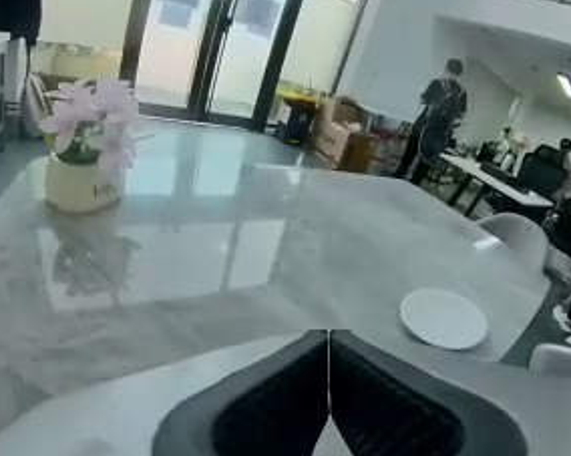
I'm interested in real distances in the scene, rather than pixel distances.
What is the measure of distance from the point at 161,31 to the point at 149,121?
0.904 metres

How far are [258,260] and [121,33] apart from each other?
302.3 cm

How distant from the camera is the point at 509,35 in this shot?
9.233 ft

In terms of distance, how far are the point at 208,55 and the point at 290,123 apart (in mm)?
1206

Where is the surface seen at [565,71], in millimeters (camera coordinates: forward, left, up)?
(2946, -4065, 2186)

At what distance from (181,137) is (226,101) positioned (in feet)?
2.610

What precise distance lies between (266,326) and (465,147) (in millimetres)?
6647

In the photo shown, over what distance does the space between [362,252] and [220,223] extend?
267 mm

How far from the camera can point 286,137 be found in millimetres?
3526

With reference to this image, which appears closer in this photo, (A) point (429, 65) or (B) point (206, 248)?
(B) point (206, 248)

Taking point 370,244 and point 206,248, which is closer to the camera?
point 206,248

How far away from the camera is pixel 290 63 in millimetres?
3297

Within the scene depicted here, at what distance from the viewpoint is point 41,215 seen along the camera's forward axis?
39.4cm

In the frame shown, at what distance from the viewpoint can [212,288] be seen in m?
0.391

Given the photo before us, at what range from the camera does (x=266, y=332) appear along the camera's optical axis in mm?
354

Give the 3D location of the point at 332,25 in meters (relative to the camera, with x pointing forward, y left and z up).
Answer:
(3.202, -0.542, 2.502)

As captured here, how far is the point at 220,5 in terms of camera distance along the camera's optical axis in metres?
2.541

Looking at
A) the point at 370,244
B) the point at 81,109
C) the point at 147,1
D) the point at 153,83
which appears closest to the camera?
the point at 81,109

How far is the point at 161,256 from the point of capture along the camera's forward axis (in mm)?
412

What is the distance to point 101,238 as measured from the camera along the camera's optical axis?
403mm

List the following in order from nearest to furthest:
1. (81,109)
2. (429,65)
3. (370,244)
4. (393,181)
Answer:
(81,109) < (370,244) < (393,181) < (429,65)

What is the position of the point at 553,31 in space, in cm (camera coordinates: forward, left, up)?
(218.9, -300.9, 215.9)

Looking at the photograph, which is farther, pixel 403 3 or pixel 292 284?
pixel 403 3
